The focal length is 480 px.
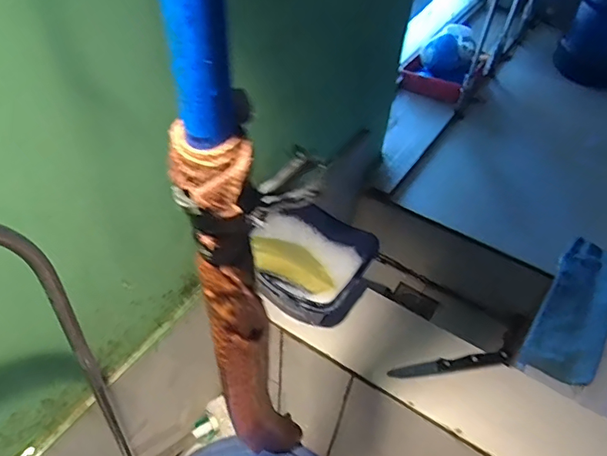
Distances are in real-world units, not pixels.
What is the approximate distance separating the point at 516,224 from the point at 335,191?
57.6 cm

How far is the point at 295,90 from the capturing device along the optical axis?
1.105 metres

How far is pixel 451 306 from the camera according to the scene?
1218 mm

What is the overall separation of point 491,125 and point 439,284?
1.824 ft

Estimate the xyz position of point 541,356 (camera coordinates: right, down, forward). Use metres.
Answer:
(0.429, 0.230, 0.870)

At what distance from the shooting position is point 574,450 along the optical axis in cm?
60.8

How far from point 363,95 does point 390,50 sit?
0.406 ft

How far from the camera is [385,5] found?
94.4cm

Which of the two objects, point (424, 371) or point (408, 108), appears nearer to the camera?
point (424, 371)

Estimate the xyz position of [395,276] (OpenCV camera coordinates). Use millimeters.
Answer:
(239, 126, 1251)

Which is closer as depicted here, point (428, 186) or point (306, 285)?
point (306, 285)

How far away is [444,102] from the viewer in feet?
4.701

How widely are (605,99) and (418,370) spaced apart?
1437 mm

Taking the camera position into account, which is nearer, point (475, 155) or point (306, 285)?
point (306, 285)

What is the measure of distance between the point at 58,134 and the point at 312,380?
72.0cm

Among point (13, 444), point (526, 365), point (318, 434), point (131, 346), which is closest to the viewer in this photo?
point (13, 444)

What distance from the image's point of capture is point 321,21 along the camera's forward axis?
100.9 cm

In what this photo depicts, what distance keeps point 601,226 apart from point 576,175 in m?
0.186

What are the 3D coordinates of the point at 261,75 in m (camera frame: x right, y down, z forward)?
(-0.094, -0.341, 1.084)

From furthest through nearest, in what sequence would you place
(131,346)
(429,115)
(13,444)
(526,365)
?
(429,115) > (526,365) > (131,346) > (13,444)

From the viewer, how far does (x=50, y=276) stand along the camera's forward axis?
13.63 inches

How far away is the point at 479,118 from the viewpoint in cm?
143.6

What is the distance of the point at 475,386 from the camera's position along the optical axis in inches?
25.39
